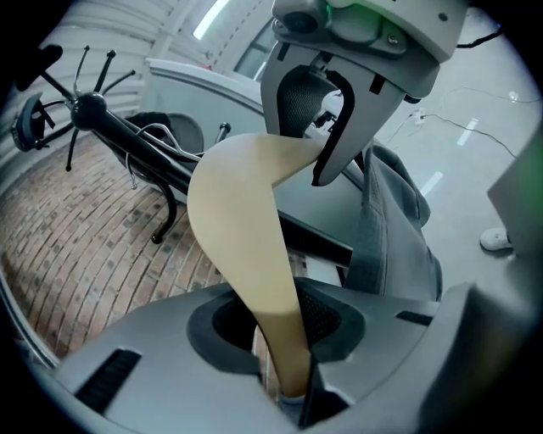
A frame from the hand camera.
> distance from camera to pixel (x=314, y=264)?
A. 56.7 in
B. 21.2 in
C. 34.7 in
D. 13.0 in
C
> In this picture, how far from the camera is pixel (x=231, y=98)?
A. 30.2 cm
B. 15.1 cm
A
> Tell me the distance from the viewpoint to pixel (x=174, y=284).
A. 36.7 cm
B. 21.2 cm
A
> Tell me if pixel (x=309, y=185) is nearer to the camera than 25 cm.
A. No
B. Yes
A
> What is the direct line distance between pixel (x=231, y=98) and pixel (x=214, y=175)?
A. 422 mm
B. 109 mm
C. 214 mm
A
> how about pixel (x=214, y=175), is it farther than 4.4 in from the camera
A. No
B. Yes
A
